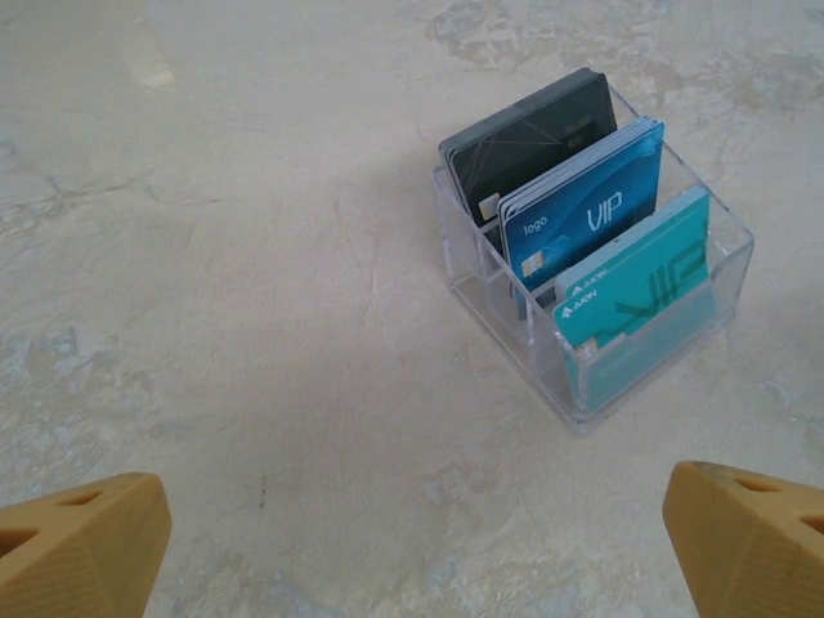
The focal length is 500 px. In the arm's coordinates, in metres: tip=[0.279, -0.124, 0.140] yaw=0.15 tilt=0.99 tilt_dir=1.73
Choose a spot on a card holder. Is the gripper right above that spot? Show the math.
Card holder: pixel (582, 385)
Where the gripper would land: (413, 548)
Gap right in the image ≈ 0.067 m
Gap up in the image ≈ 0.057 m
Image right, in the arm's axes = (cos(yaw), sin(yaw)) = (cos(0.15), sin(0.15)) = (0.989, 0.149)
Image up, in the arm's axes = (-sin(yaw), cos(yaw)) = (-0.149, 0.989)
Move = gap right * image right + gap up * image up = 0.067 * (0.989, 0.149) + 0.057 * (-0.149, 0.989) = (0.058, 0.066) m
Target = tip + move = (0.279, -0.124) + (0.058, 0.066) = (0.337, -0.058) m
Distance to move = sqrt(0.058^2 + 0.066^2) = 0.088 m
Lined up (within 0.02 m)? 0.088 >= 0.02, so no
